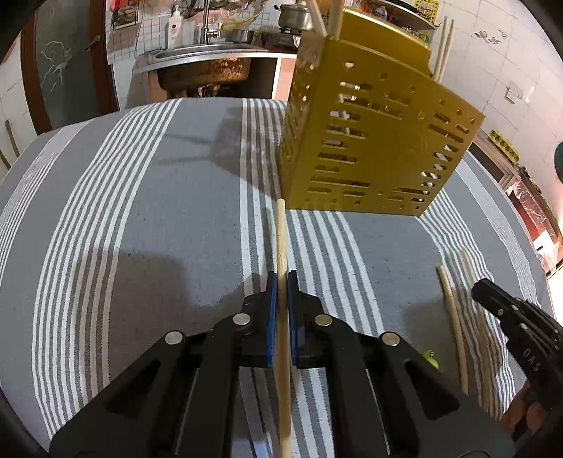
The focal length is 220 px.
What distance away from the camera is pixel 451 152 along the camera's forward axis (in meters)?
0.133

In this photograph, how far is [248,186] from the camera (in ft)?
0.586

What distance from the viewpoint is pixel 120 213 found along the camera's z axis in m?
0.139

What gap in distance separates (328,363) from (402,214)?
0.176 meters

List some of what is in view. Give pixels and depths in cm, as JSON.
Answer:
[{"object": "sink", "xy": [208, 69], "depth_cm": 70.1}]

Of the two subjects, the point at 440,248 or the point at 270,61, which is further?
the point at 270,61

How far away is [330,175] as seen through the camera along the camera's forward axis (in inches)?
5.90

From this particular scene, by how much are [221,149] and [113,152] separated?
0.131m

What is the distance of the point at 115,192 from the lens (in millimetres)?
150

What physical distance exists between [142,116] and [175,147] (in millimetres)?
105

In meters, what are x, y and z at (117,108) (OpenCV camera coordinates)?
(-1.023, -0.726, 0.922)

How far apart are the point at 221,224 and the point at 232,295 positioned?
0.175 ft

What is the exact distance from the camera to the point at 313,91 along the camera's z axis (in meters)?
0.102

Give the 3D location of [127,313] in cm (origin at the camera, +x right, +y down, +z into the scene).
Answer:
(-9.4, 5.4, 10.1)

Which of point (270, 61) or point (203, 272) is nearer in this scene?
point (203, 272)

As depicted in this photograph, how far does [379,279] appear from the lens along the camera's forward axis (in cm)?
14.4

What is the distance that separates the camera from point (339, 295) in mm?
133

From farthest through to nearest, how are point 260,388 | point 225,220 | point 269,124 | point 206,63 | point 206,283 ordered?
point 206,63, point 269,124, point 225,220, point 206,283, point 260,388
